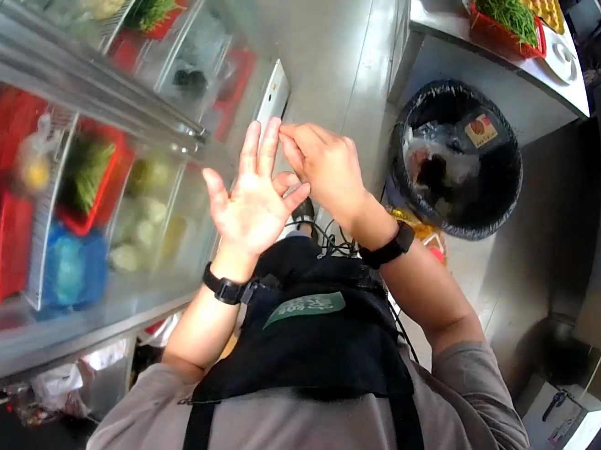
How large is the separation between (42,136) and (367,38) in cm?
187.4

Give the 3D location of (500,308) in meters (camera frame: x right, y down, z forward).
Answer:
(1.331, 0.549, 1.446)

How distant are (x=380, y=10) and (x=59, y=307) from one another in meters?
2.298

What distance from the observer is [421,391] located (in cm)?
22.6

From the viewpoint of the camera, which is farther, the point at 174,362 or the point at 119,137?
the point at 119,137

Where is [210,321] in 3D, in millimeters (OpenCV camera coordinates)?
(-119, 133, 354)

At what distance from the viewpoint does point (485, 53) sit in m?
0.678

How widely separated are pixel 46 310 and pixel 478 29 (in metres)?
1.411

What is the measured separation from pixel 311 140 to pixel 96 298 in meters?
0.668

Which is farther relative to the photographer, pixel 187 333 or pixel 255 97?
pixel 255 97

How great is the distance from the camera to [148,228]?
833 mm

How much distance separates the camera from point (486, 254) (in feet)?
4.659

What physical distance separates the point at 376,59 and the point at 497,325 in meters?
1.873

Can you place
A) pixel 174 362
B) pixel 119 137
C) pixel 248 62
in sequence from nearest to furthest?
pixel 174 362
pixel 119 137
pixel 248 62

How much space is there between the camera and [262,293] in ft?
1.230

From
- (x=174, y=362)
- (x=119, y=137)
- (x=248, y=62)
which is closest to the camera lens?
(x=174, y=362)

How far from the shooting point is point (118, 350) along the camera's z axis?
65.3 centimetres

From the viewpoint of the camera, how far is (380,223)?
322mm

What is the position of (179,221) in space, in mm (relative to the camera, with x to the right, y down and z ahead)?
(-425, -9, 931)

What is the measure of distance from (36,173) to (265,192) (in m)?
0.463

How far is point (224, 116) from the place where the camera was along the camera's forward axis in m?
0.961

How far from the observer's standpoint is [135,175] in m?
0.720
